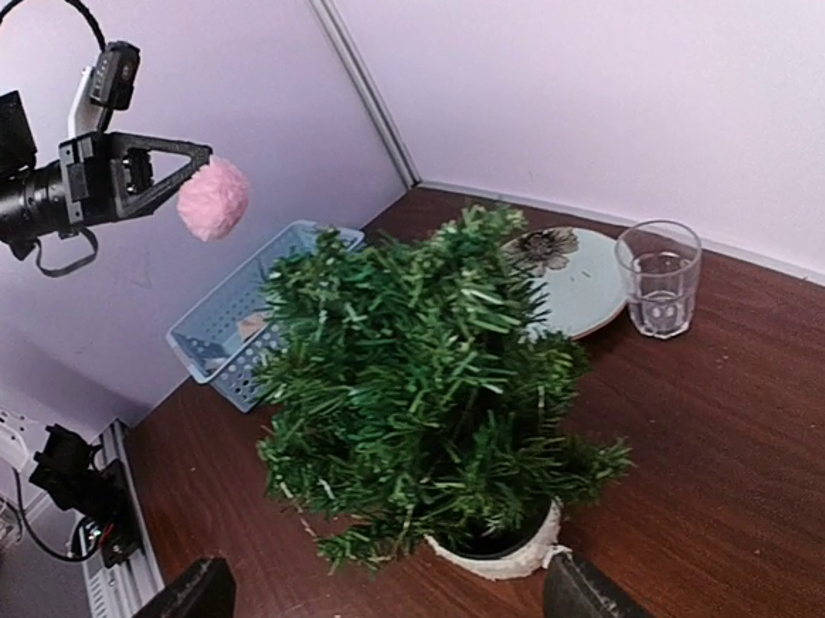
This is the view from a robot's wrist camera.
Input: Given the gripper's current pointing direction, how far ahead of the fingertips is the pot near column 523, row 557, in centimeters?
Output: 13.7 cm
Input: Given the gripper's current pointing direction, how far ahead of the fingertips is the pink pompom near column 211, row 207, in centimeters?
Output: 26.4 cm
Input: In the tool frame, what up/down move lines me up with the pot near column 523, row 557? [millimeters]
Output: 164 mm down
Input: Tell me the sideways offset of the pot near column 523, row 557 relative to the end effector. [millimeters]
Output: 92 mm right
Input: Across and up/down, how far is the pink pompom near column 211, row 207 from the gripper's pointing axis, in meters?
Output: 0.122 m left; 0.038 m up
